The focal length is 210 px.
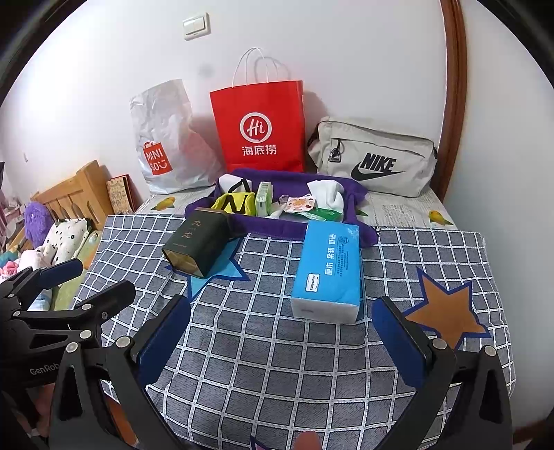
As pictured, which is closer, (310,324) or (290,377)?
(290,377)

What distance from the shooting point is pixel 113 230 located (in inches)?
18.59

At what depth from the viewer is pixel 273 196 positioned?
0.522 m

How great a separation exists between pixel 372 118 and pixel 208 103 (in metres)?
0.527

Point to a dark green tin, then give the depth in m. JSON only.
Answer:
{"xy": [197, 242], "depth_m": 0.334}

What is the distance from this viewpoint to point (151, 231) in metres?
0.449

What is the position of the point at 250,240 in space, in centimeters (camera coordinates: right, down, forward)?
(-6.0, 0.9, 41.3)

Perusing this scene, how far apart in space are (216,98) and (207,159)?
17.9 centimetres

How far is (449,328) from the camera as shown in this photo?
0.746 ft

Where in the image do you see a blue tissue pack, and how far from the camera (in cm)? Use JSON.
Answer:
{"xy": [327, 268], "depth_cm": 27.9}

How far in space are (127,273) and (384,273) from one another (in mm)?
506

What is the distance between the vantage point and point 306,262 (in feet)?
0.964

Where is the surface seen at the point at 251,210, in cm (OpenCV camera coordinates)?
(-6.2, -5.3, 44.6)

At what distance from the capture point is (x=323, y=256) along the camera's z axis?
11.69 inches

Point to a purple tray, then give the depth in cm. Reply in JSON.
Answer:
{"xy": [298, 228], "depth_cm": 39.2}

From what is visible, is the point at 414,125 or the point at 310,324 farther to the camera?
the point at 414,125

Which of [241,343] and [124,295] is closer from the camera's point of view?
[124,295]

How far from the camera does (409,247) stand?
36.0 cm

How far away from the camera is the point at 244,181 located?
47.1 centimetres

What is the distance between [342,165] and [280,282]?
34.2cm
